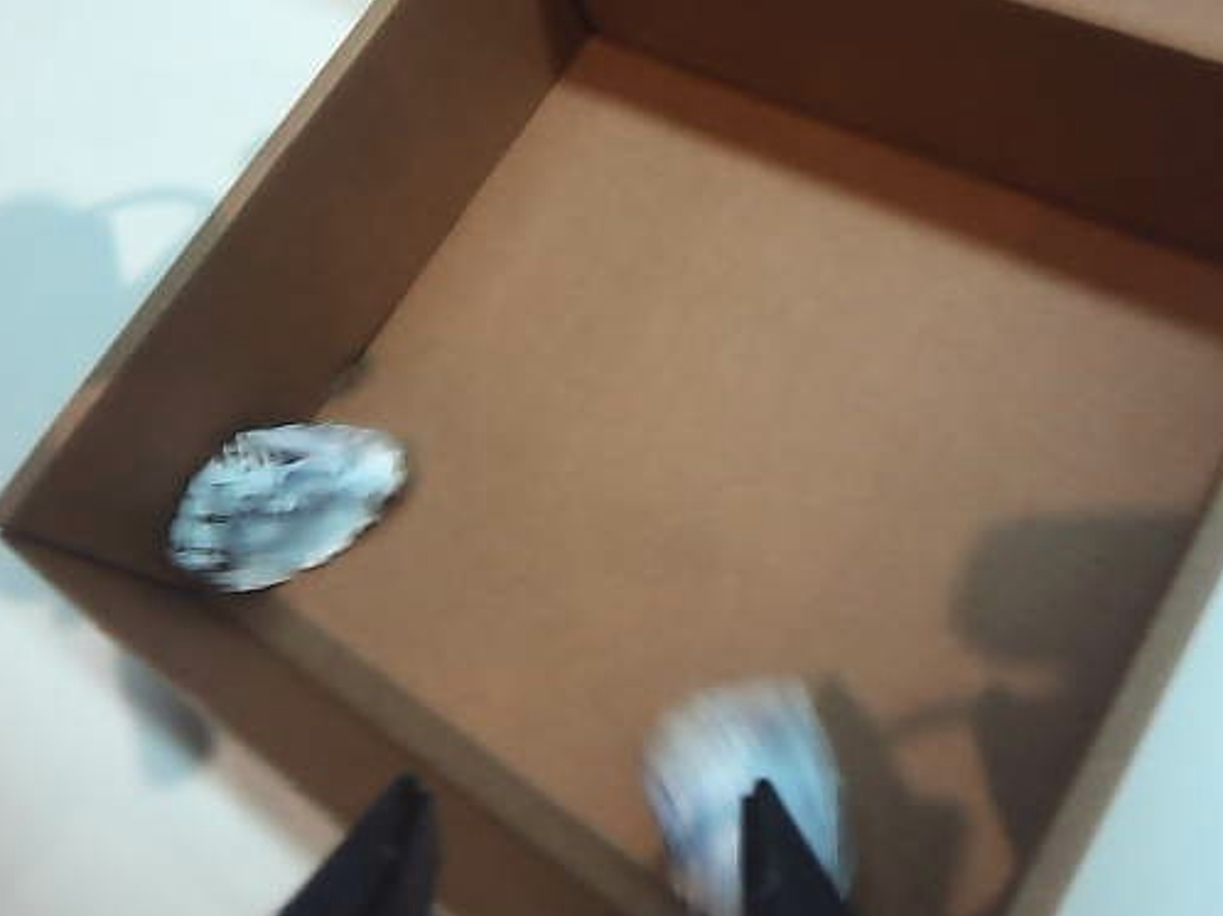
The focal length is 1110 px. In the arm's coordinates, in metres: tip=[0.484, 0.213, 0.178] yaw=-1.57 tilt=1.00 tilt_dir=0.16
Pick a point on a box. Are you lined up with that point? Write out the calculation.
Box: pixel (831, 369)
Where the gripper would land, going straight down: (817, 875)
Gap right in the picture: about 0.007 m
Gap up in the picture: about 0.106 m
Picture right, in the arm's axes = (cos(yaw), sin(yaw)) = (cos(-1.57), sin(-1.57)) = (0.001, -1.000)
Picture up, in the arm's axes = (-sin(yaw), cos(yaw)) = (1.000, 0.001)
Move = gap right * picture right + gap up * picture up = 0.007 * (0.001, -1.000) + 0.106 * (1.000, 0.001) = (0.106, -0.007) m
Target = tip + move = (0.484, 0.213) + (0.106, -0.007) = (0.590, 0.206) m
Distance to move = sqrt(0.106^2 + (-0.007)^2) = 0.106 m
Lined up (within 0.02 m)? 0.106 >= 0.02, so no
